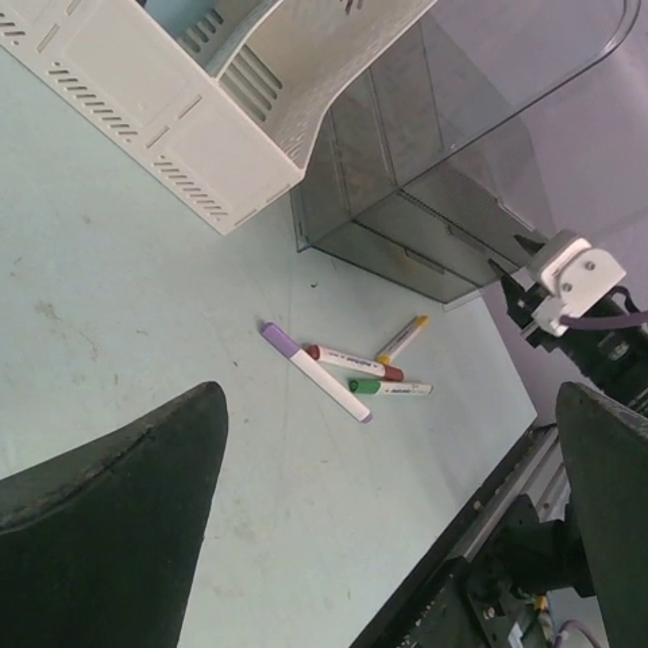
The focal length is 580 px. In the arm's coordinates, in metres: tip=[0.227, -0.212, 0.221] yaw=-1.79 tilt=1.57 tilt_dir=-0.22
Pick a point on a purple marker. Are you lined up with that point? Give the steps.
Purple marker: pixel (278, 338)
Where the gripper would land if it went straight down: (13, 565)
Error right in the image ~ 0.116 m
Error up in the image ~ 0.195 m
Image right, in the arm's axes = (cos(yaw), sin(yaw)) = (cos(-1.79), sin(-1.79)) = (-0.217, -0.976)
Image up, in the arm's axes = (-sin(yaw), cos(yaw)) = (0.976, -0.217)
Move = error right * image right + error up * image up = 0.116 * (-0.217, -0.976) + 0.195 * (0.976, -0.217) = (0.165, -0.156) m
New position = tip + move = (0.227, -0.212) + (0.165, -0.156) = (0.392, -0.368) m
Length of the move = sqrt(0.165**2 + (-0.156)**2) = 0.227 m
Lined up (within 0.02 m)? 0.227 >= 0.02, so no
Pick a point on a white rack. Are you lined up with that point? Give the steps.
White rack: pixel (211, 101)
Where the gripper would land if it went straight down: (13, 565)
Error right in the image ~ -0.020 m (as if seen from straight overhead; perspective puts the point's pixel right of the landing spot)
Error up in the image ~ 0.269 m
Image right, in the arm's axes = (cos(yaw), sin(yaw)) = (cos(-1.79), sin(-1.79)) = (-0.217, -0.976)
Image up, in the arm's axes = (-sin(yaw), cos(yaw)) = (0.976, -0.217)
Move = error right * image right + error up * image up = -0.020 * (-0.217, -0.976) + 0.269 * (0.976, -0.217) = (0.267, -0.039) m
New position = tip + move = (0.227, -0.212) + (0.267, -0.039) = (0.494, -0.251) m
Length of the move = sqrt(0.267**2 + (-0.039)**2) = 0.270 m
Lined up (within 0.02 m)? 0.270 >= 0.02, so no
